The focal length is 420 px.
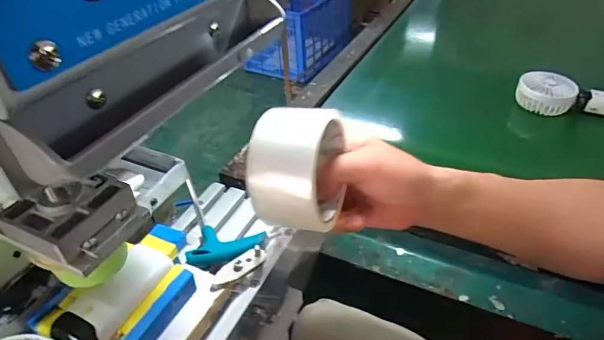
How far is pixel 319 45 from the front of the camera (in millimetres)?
2563

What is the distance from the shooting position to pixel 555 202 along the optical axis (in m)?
0.39

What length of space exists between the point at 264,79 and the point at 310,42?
1.337 ft

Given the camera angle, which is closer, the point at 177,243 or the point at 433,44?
the point at 177,243

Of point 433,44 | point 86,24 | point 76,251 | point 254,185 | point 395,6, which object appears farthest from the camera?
point 433,44

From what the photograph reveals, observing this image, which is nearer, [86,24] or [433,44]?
[86,24]

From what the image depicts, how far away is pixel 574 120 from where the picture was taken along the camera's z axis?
71.0 centimetres

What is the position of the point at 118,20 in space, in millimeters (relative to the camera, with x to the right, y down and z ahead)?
(-69, -56, 158)

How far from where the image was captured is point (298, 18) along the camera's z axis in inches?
86.39

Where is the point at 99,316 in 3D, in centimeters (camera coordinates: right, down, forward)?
(-15.1, 10.9, 31.5)

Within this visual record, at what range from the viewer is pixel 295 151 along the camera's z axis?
0.998 ft

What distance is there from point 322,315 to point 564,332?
341 mm

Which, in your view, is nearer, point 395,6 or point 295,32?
point 395,6

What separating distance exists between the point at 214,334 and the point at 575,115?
2.227ft

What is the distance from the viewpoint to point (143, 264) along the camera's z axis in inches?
13.89

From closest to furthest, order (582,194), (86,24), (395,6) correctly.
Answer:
(86,24), (582,194), (395,6)

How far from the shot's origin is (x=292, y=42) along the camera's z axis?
216.4cm

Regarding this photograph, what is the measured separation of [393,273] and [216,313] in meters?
0.39

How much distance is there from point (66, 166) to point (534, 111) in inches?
30.30

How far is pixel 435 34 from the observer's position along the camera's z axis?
1753 millimetres

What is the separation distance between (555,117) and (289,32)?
1.62m

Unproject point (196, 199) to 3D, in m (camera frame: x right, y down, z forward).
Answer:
(-0.125, 0.035, 0.500)

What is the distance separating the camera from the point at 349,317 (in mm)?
547
